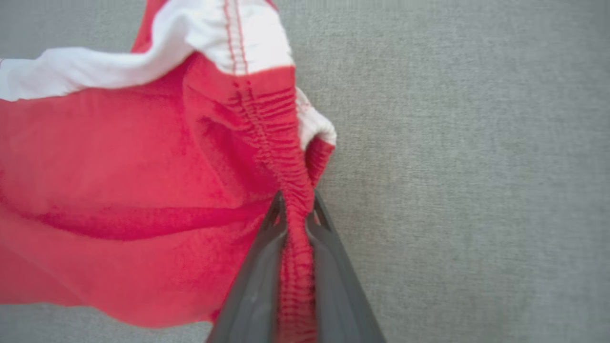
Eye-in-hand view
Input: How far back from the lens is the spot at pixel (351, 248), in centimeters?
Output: approx. 11.2 centimeters
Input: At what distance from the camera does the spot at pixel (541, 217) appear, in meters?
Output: approx. 0.104 meters
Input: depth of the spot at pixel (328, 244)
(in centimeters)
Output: approx. 7.0 centimeters
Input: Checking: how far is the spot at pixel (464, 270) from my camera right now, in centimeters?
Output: approx. 10.4 centimeters
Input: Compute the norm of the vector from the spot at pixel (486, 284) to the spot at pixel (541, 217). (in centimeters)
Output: approx. 4.1 centimeters
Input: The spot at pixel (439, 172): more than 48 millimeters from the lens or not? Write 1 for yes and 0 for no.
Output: 1
